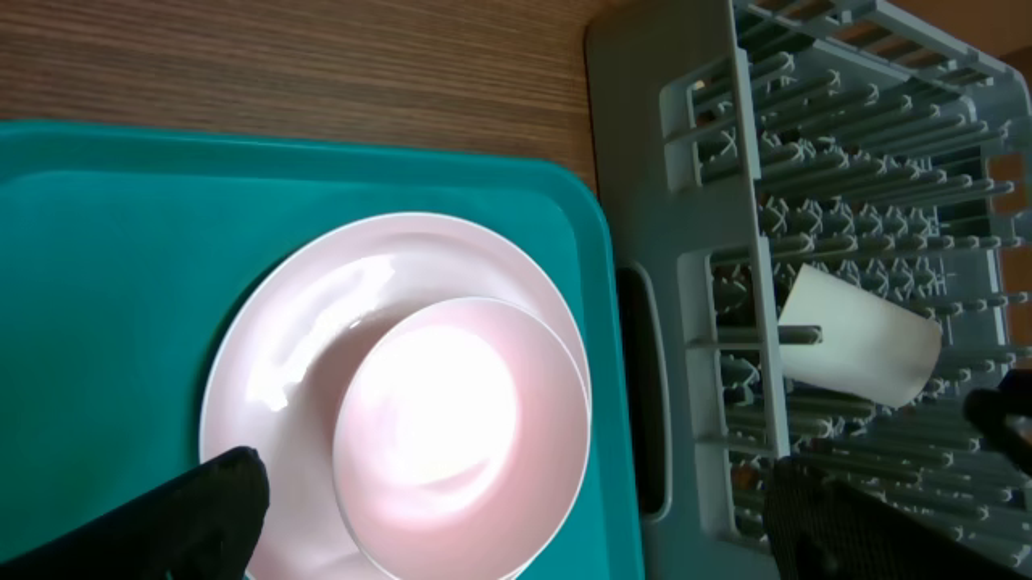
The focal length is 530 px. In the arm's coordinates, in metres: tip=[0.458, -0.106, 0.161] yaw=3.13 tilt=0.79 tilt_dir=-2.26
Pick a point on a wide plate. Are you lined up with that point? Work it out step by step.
Wide plate: at (258, 371)
Where the gripper would land if lowered straight down: (347, 416)
Gap right in the picture ≈ -0.026 m
Gap up in the picture ≈ 0.015 m
Picture right, in the arm's axes = (cos(yaw), sin(yaw)) = (cos(3.13), sin(3.13)) = (-1.000, 0.012)
Picture up, in the arm's axes = (-sin(yaw), cos(yaw)) = (-0.012, -1.000)
Move = gap right * picture right + gap up * picture up = -0.026 * (-1.000, 0.012) + 0.015 * (-0.012, -1.000) = (0.026, -0.015) m
New position = tip + move = (0.458, -0.106) + (0.026, -0.015) = (0.484, -0.121) m
Distance to move = sqrt(0.026^2 + (-0.015)^2) = 0.030 m
Lined up (within 0.02 m)? 0.030 >= 0.02, so no
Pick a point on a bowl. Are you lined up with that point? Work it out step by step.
Bowl: at (460, 435)
Where the gripper would land if lowered straight down: (347, 416)
Gap right in the picture ≈ 0.067 m
Gap up in the picture ≈ -0.017 m
Picture right, in the arm's axes = (cos(yaw), sin(yaw)) = (cos(3.13), sin(3.13)) = (-1.000, 0.012)
Picture up, in the arm's axes = (-sin(yaw), cos(yaw)) = (-0.012, -1.000)
Move = gap right * picture right + gap up * picture up = 0.067 * (-1.000, 0.012) + (-0.017) * (-0.012, -1.000) = (-0.067, 0.018) m
New position = tip + move = (0.458, -0.106) + (-0.067, 0.018) = (0.391, -0.088) m
Distance to move = sqrt((-0.067)^2 + 0.018^2) = 0.069 m
Lined up (within 0.02 m)? 0.069 >= 0.02, so no
